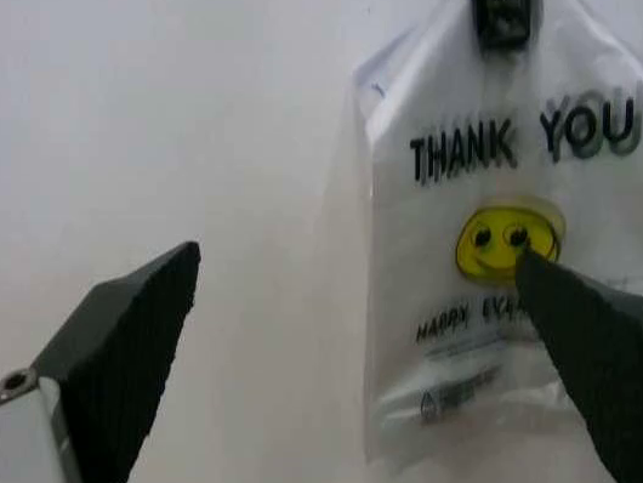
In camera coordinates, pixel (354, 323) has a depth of 46 centimetres.
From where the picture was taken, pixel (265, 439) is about 48 centimetres away.
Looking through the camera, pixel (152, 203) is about 41 centimetres away.
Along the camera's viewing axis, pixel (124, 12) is 37 centimetres out.
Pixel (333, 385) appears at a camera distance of 47 centimetres.
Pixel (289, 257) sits 44 centimetres from the camera.
